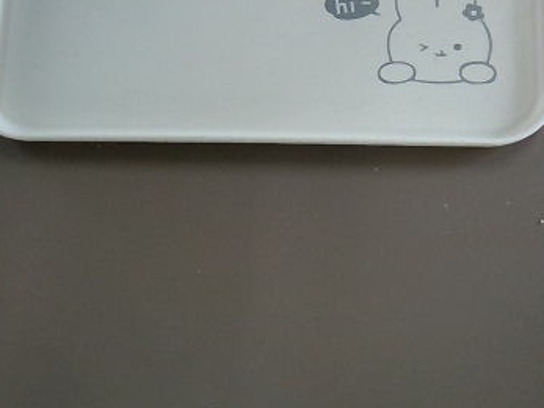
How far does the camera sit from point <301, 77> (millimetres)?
382 mm.
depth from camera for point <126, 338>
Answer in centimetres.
36.5 cm.
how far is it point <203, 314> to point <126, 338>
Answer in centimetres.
4.1 cm.
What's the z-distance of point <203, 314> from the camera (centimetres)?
36.4 cm.
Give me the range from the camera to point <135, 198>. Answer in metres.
0.380 m.
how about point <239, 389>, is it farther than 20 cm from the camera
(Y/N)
Y.
